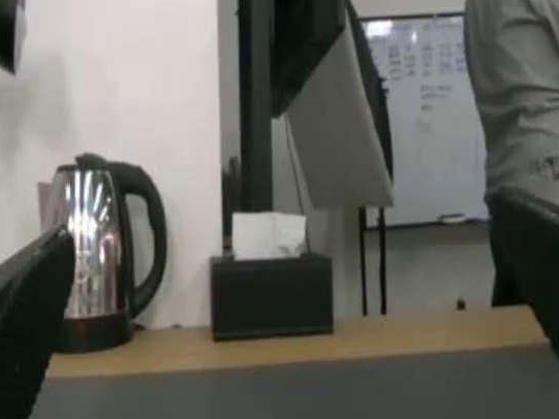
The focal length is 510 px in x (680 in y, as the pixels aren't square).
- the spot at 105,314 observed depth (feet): 2.5
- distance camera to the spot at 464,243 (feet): 10.3
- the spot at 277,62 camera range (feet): 3.9
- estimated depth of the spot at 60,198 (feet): 2.5
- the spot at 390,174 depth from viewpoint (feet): 6.5
